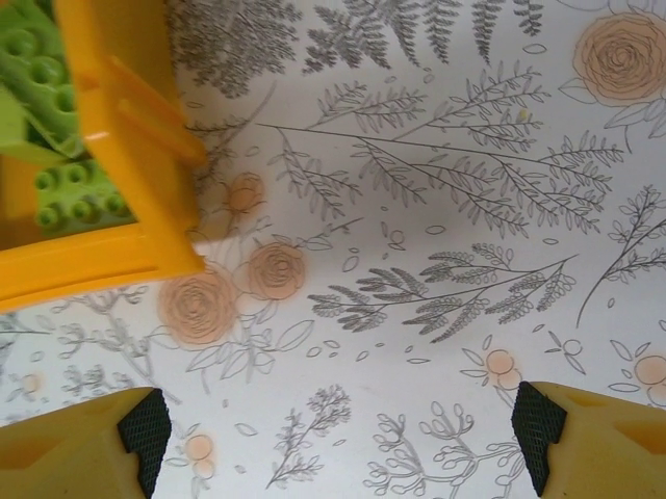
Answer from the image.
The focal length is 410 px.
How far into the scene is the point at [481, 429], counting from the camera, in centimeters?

16.7 cm

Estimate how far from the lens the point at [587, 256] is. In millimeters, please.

166 mm

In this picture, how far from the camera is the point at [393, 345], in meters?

0.175 m

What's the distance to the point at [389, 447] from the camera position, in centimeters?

17.2 cm

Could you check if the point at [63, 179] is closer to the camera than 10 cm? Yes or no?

no

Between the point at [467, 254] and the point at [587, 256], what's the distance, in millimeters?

48 mm

